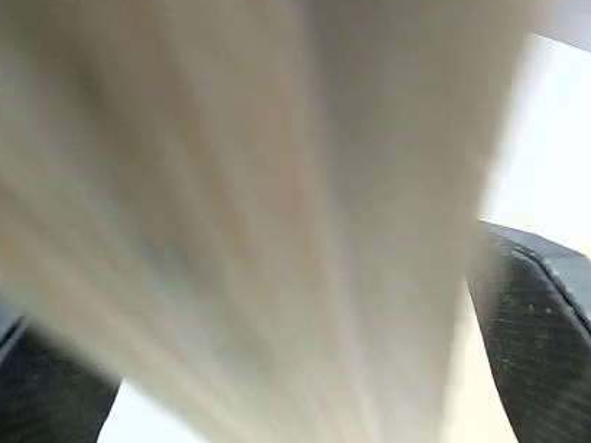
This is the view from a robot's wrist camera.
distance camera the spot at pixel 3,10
~53 mm.
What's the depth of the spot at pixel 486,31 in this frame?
~55 mm.
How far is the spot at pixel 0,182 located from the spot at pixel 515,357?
~81 mm.
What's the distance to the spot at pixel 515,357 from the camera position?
~72 mm.
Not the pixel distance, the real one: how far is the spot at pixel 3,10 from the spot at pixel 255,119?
~33 mm.
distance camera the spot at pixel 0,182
~60 mm.
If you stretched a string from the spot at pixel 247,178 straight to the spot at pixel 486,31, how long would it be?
~36 mm.
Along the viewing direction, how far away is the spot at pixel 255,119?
~57 mm.
